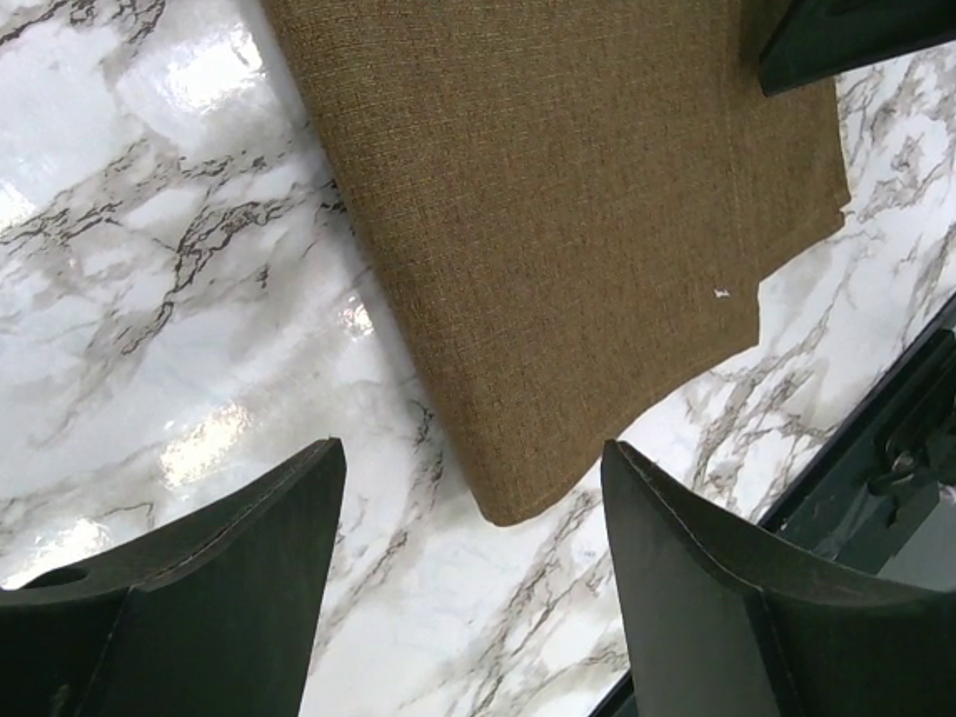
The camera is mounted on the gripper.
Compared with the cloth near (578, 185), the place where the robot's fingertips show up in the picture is lower.
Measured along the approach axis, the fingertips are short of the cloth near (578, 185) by 6 in.
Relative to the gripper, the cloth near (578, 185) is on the right.
